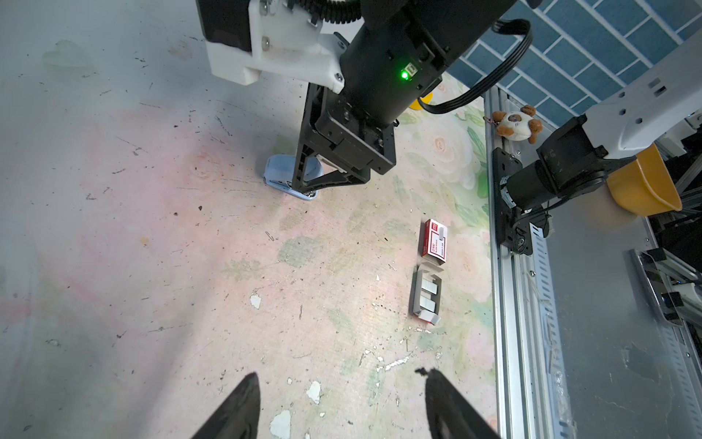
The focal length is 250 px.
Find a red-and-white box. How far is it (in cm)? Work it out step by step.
Position in the image: (435, 229)
Endpoints: (434, 257), (437, 221)
Size in the image = sqrt((437 - 434)**2 + (257 - 221)**2) = 36 px
Physical size ~ 4.9 cm
Depth = focal length * physical size / size in the image = 250 * 4.9 / 36 = 34.0 cm
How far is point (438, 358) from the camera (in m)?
0.285
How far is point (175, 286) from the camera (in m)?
0.212
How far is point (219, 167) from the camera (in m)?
0.262
